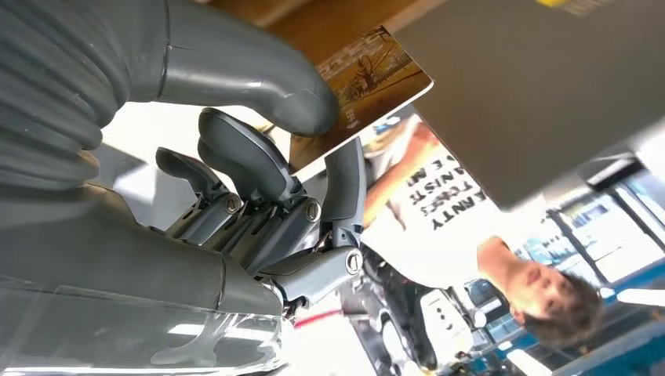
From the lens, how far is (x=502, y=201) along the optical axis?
225 millimetres

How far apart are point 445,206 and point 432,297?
107.8 cm

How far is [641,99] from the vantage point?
0.747 ft

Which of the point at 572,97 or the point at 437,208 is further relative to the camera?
the point at 437,208

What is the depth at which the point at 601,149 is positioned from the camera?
22.1 cm

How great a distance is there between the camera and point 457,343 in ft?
5.867

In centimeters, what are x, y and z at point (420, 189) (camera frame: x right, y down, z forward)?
(27.3, -0.6, 103.1)

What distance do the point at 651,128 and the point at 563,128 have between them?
0.048m

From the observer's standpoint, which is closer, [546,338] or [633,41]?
[633,41]

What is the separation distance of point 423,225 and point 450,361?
1.156 m

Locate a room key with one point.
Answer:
(361, 82)

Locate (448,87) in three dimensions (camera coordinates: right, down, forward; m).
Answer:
(0.098, -0.087, 0.280)

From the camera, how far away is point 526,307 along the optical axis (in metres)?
0.856

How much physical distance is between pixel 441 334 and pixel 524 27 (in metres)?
1.821

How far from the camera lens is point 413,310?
1.886 m

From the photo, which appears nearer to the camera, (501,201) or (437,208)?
(501,201)

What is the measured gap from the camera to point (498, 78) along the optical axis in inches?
10.60

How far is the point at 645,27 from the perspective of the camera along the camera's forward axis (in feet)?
0.820
